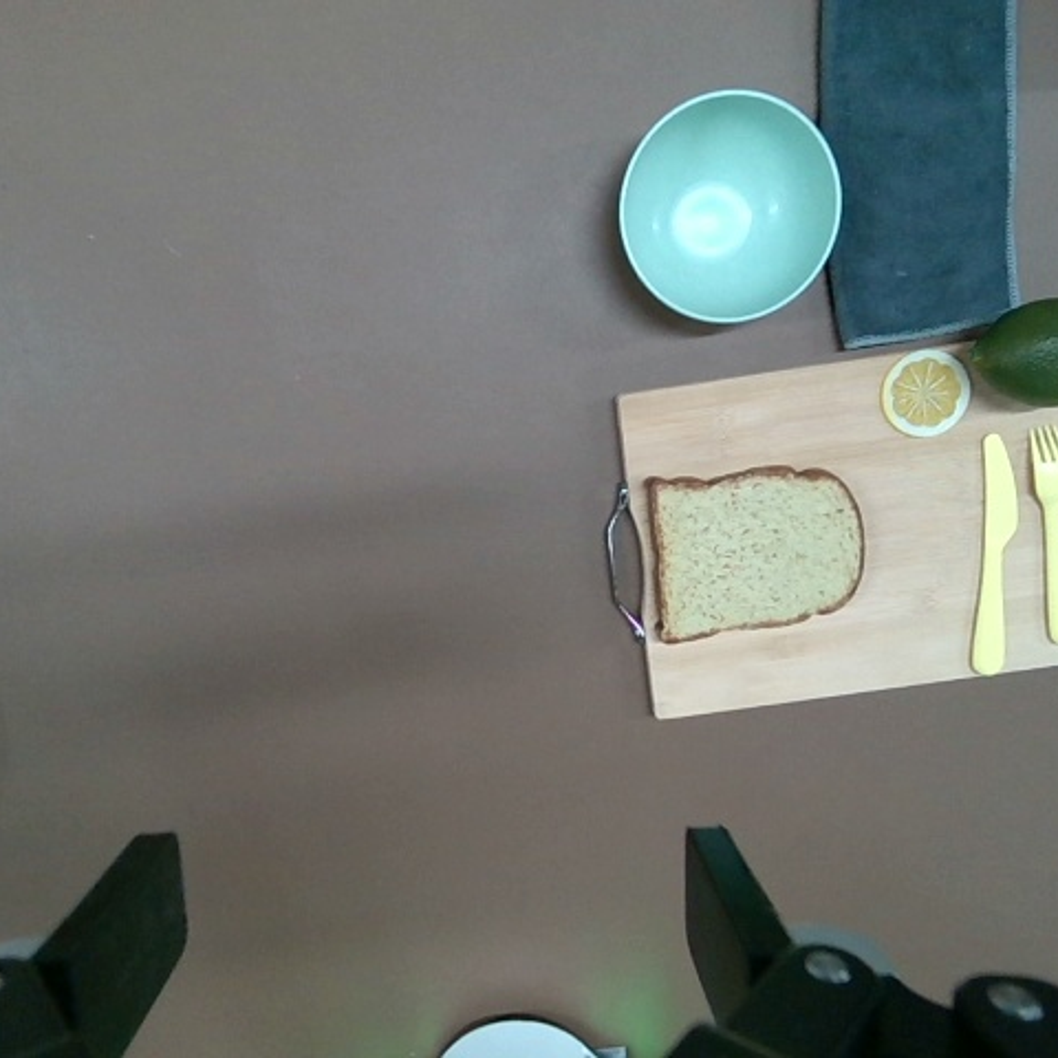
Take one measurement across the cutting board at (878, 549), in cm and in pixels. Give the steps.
Physical size: about 23.8 cm
Edges: (855, 358), (895, 686)
Apparent size = sqrt((895 - 855)^2 + (686 - 358)^2) = 330 px
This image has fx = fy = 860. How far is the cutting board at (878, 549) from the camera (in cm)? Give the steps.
Distance = focal length * physical size / apparent size = 860 * 23.8 / 330 = 62.0 cm
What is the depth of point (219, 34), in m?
0.538
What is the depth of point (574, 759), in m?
0.637
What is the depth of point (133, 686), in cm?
63.0
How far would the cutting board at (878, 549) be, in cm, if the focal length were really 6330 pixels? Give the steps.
Distance = focal length * physical size / apparent size = 6330 * 23.8 / 330 = 456.5 cm
